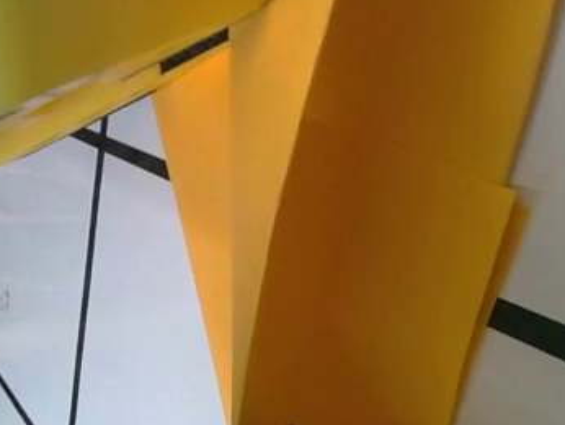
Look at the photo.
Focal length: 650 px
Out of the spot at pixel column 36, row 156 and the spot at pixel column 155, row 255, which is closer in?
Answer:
the spot at pixel column 155, row 255
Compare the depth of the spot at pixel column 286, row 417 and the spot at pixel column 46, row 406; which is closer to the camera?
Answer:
the spot at pixel column 286, row 417
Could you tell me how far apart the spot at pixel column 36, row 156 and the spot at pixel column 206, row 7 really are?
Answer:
~14.2 cm
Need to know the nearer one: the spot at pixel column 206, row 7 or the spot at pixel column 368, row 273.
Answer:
the spot at pixel column 206, row 7
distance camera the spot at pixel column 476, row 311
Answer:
~8.2 cm
